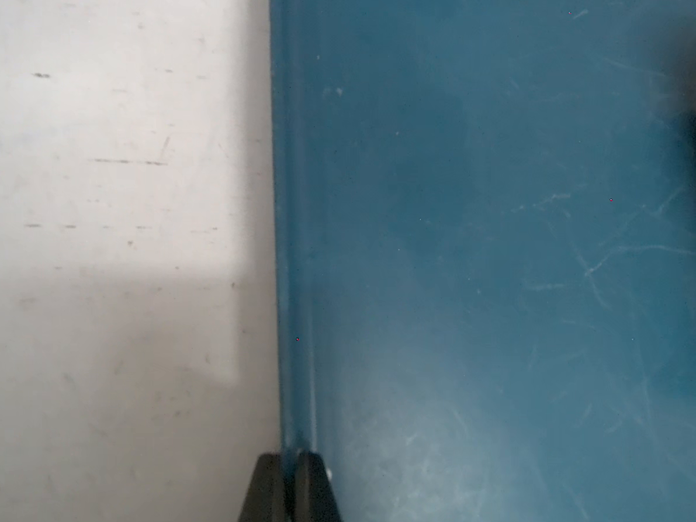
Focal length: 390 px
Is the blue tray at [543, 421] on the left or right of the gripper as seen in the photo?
right
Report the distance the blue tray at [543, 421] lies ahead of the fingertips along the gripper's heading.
1.0 cm
